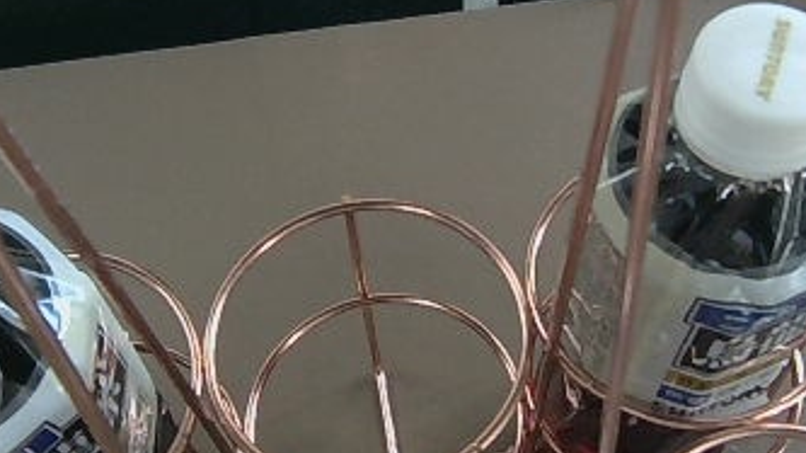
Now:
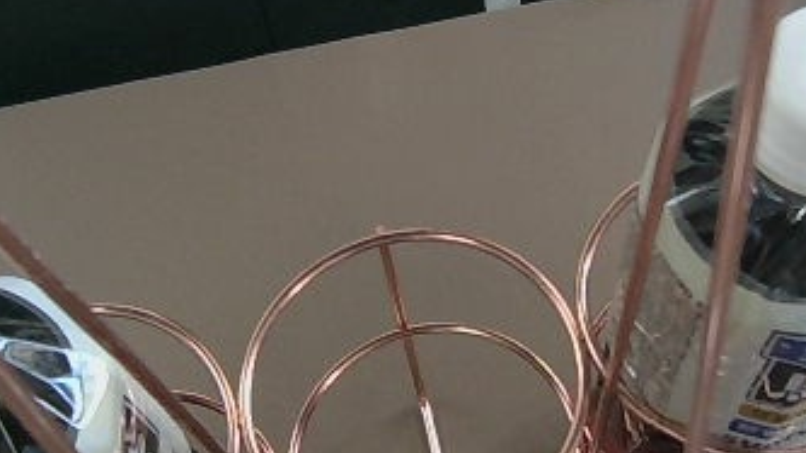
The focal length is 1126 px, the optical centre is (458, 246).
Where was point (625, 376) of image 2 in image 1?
[565, 342]
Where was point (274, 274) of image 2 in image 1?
[244, 244]
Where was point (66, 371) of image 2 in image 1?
[47, 295]
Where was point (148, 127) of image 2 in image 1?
[132, 98]
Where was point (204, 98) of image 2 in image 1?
[187, 74]
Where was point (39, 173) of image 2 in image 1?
[24, 135]
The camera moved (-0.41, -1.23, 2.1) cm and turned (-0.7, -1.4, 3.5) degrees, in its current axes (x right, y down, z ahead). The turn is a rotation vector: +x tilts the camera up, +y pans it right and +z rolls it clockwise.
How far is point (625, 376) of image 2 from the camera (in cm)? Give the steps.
Same point in image 1: (565, 342)
Lens distortion: small
Corrected for the turn = (565, 342) rotated by (0.7, 1.4, -3.5) degrees = (598, 321)
Parallax in y = 321 − 376 = -55 px
Pixels from centre = 321 − 246 = 75 px
Depth = (focal length × move down − pixels from centre × move ahead) / parallax = (1126 × (-1.23) − 75 × 2.1) / (-55) = (-1384.98 − 157.5) / (-55) = -1542.48 / (-55) = 28.0 cm
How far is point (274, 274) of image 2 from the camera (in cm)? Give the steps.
Same point in image 1: (244, 244)
Lens distortion: small
Corrected for the turn = (244, 244) rotated by (0.7, 1.4, -3.5) degrees = (272, 242)
Parallax in y = 242 − 274 = -32 px
Pixels from centre = 242 − 246 = -4 px
Depth = (focal length × move down − pixels from centre × move ahead) / parallax = (1126 × (-1.23) − (-4) × 2.1) / (-32) = (-1384.98 − (-8.4)) / (-32) = -1376.58 / (-32) = 43.0 cm
